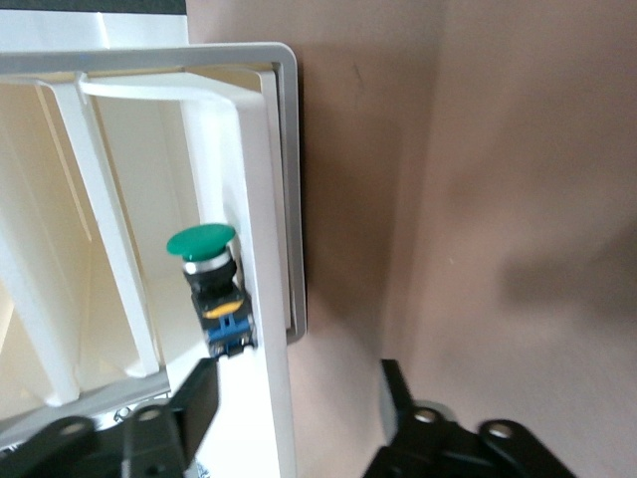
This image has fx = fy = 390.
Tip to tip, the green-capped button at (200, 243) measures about 3.5cm.
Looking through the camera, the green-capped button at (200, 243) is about 19.9cm away.
